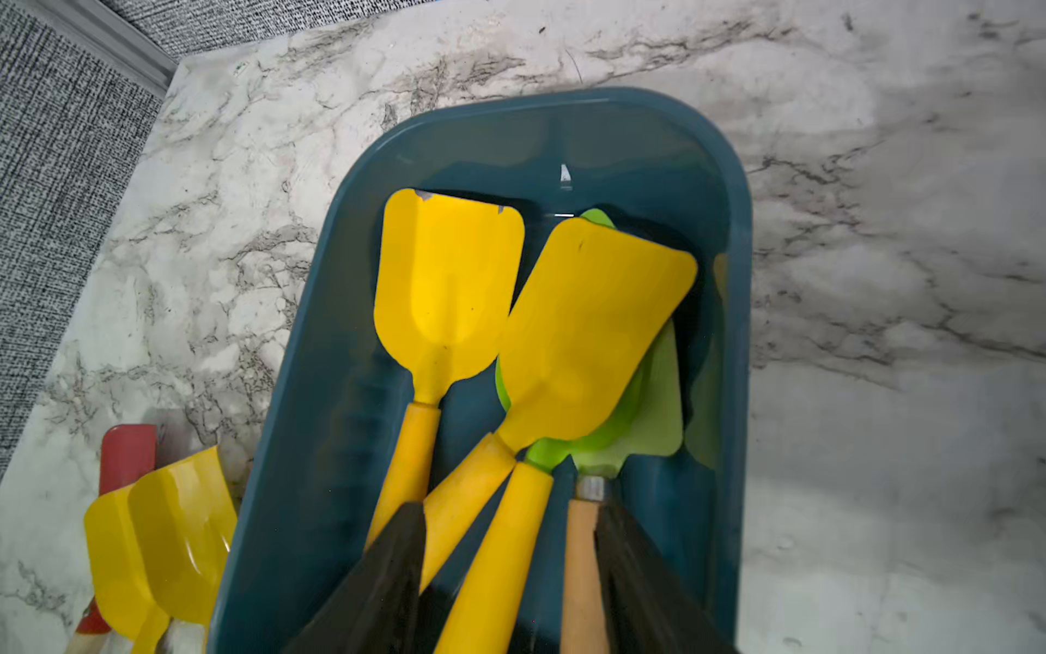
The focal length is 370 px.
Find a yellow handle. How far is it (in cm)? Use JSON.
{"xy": [477, 630], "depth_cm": 13.3}
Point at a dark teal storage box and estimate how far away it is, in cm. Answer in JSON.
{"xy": [278, 568], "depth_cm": 14.2}
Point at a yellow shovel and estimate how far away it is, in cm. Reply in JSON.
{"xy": [452, 241], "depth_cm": 17.8}
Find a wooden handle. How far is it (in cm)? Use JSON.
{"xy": [579, 628], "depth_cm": 12.7}
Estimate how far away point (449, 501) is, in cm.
15.5
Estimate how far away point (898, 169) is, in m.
0.15
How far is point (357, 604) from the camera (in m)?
0.07
